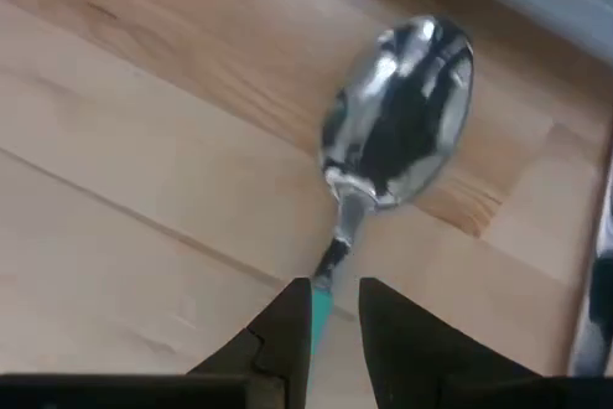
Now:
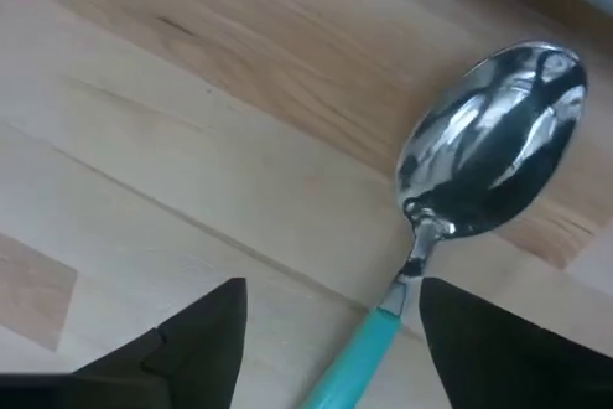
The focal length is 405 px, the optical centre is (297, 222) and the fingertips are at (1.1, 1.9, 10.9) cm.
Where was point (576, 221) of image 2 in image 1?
[484, 191]
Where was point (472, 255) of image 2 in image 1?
[396, 229]
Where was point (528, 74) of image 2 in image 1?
[420, 47]
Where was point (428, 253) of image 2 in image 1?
[354, 229]
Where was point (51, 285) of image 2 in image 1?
out of view
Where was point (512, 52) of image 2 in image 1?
[406, 25]
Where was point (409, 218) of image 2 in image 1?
[333, 193]
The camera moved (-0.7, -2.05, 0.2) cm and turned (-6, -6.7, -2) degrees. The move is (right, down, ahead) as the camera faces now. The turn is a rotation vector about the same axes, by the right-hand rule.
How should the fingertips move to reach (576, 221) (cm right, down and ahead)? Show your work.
Same point in image 1: (484, 191)
Lens distortion: small
Without the rotation = (484, 191) rotated by (6, 6.7, 2) degrees = (550, 152)
Parallax in y = 152 - 221 = -69 px
Pixels from centre = 152 - 222 = -70 px
Depth = (focal length * move down - pixels from centre * move ahead) / parallax = (405 * (-2.05) - (-70) * 0.2) / (-69) = (-830.25 - (-14)) / (-69) = -816.25 / (-69) = 11.8 cm
Right of the camera = (x - centre x) * depth / focal length = (576 - 297) * 11.8 / 405 = 8.1 cm
Down from the camera = (y - centre y) * depth / focal length = (221 - 222) * 11.8 / 405 = 0.0 cm
Offset = (right, down, depth) - fingertips = (8.1, 0.0, 11.8) - (1.1, 1.9, 10.9) = (7.0, -1.9, 0.9) cm
Between the fingers? no
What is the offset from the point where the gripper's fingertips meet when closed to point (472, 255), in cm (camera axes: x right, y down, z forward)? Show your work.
Same point in image 1: (396, 229)
Lens distortion: small
Without the rotation = (396, 229) rotated by (6, 6.7, 2) degrees = (449, 190)
Parallax in y = 190 - 255 = -65 px
Pixels from centre = 190 - 222 = -32 px
Depth = (focal length * move down - pixels from centre * move ahead) / parallax = (405 * (-2.05) - (-32) * 0.2) / (-65) = (-830.25 - (-6.4)) / (-65) = -823.85 / (-65) = 12.7 cm
Right of the camera = (x - centre x) * depth / focal length = (472 - 297) * 12.7 / 405 = 5.5 cm
Down from the camera = (y - centre y) * depth / focal length = (255 - 222) * 12.7 / 405 = 1.0 cm
Offset = (right, down, depth) - fingertips = (5.5, 1.0, 12.7) - (1.1, 1.9, 10.9) = (4.4, -0.9, 1.8) cm
Between the fingers? no
